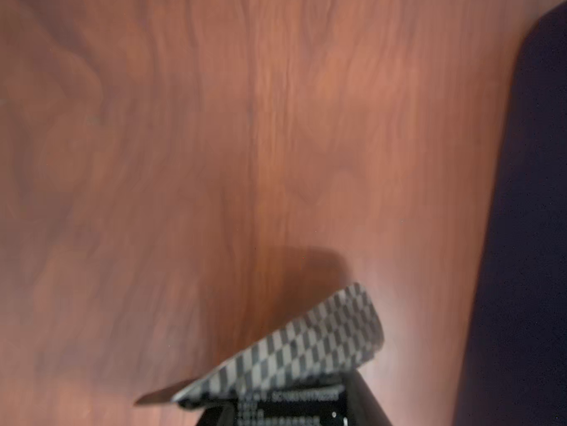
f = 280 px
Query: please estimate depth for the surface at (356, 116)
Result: Depth: 9.1 cm.
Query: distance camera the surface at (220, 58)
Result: Its depth is about 8.7 cm.
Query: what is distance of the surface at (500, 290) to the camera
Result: Maybe 9.2 cm.
